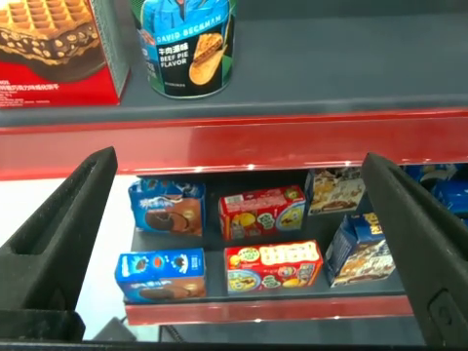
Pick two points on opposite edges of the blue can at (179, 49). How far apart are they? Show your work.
True span ≈ 6.3 cm
Opposite edges: (142, 49), (232, 49)
Span in pixels = 232 - 142 = 90 px
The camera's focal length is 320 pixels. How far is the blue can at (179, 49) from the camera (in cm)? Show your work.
Distance = focal length · true span / span in pixels = 320 · 6.3 / 90 = 22.4 cm
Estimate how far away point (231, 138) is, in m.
0.23
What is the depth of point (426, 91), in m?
0.24
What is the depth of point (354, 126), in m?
0.23
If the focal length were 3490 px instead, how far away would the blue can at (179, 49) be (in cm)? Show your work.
Distance = focal length · true span / span in pixels = 3490 · 6.3 / 90 = 244.3 cm
